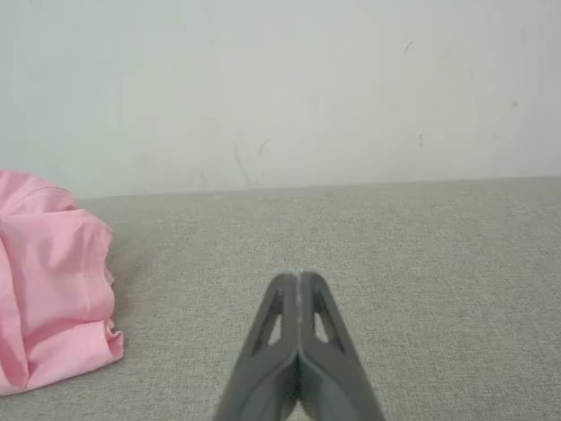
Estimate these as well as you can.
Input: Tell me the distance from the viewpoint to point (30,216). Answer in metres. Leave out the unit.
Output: 0.322
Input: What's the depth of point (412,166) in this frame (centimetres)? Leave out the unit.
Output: 65.2
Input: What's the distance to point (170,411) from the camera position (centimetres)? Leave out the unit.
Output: 25.9
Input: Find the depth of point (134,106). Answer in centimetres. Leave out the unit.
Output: 62.6
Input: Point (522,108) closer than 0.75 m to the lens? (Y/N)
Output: Y
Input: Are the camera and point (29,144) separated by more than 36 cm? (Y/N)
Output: Y
